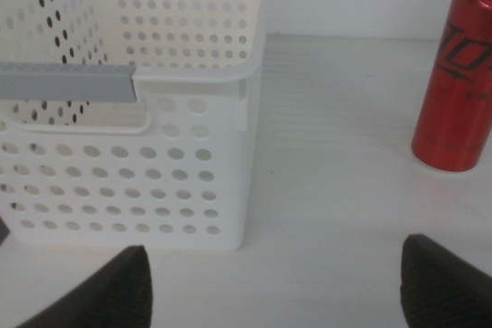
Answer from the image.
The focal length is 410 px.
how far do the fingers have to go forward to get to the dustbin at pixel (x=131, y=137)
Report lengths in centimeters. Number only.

10.1

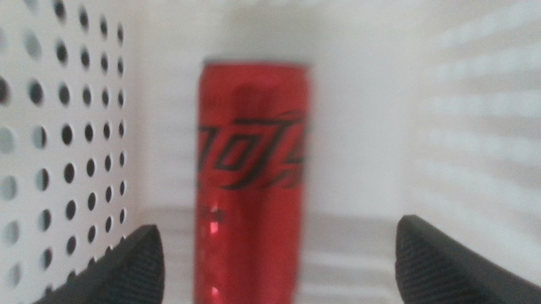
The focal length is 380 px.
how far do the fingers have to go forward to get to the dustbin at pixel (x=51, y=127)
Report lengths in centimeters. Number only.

4.2

